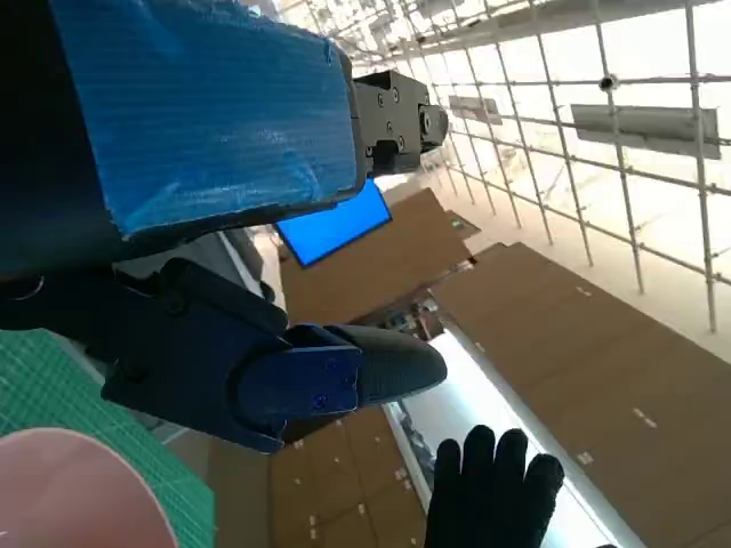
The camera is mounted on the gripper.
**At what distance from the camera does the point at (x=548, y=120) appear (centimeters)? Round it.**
364 cm.

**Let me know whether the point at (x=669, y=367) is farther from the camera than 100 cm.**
Yes.

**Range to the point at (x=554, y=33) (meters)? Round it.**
3.16 m.

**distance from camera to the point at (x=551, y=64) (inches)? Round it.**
131 in.

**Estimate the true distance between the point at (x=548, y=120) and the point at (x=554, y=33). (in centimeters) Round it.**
68 cm.

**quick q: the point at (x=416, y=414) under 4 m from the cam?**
Yes.

